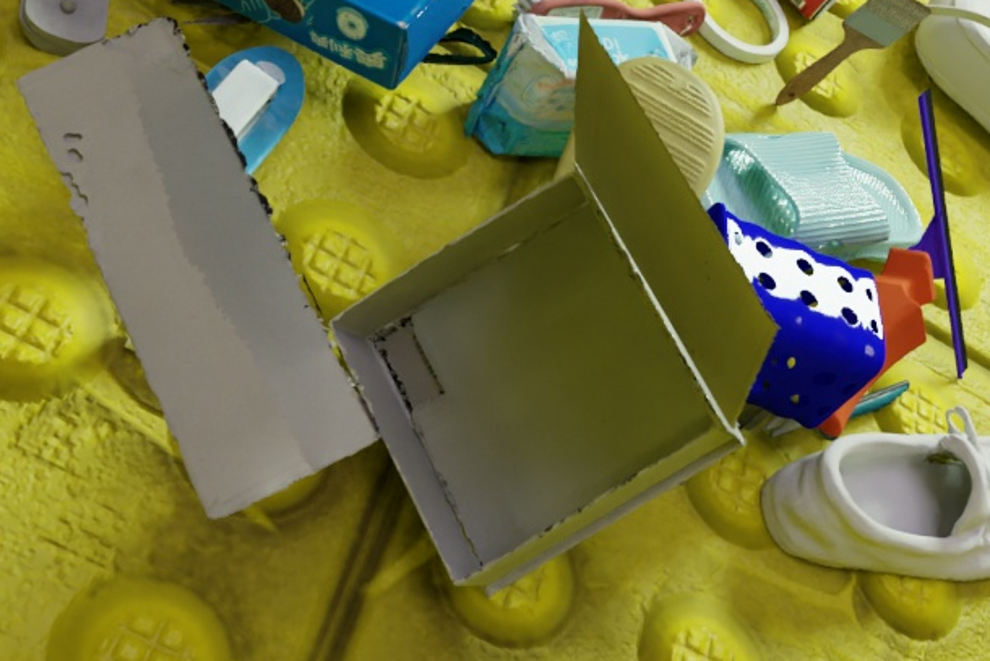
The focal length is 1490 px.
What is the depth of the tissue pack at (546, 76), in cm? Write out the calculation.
Edge pixels: (485, 149), (666, 26)
Real size across the view: about 14.4 cm
Apparent size = sqrt((666 - 485)^2 + (149 - 26)^2) = 219 px
Depth = focal length * real size / apparent size = 1490 * 14.4 / 219 = 98.0 cm
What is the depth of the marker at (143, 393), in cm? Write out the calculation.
Edge pixels: (110, 345), (343, 364)
Real size across the view: about 12.2 cm
Apparent size = sqrt((343 - 110)^2 + (364 - 345)^2) = 234 px
Depth = focal length * real size / apparent size = 1490 * 12.2 / 234 = 77.7 cm
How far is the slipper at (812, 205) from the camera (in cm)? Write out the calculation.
Edge pixels: (724, 151), (922, 232)
Real size across the view: about 14.9 cm
Apparent size = sqrt((922 - 724)^2 + (232 - 151)^2) = 214 px
Depth = focal length * real size / apparent size = 1490 * 14.9 / 214 = 103.7 cm
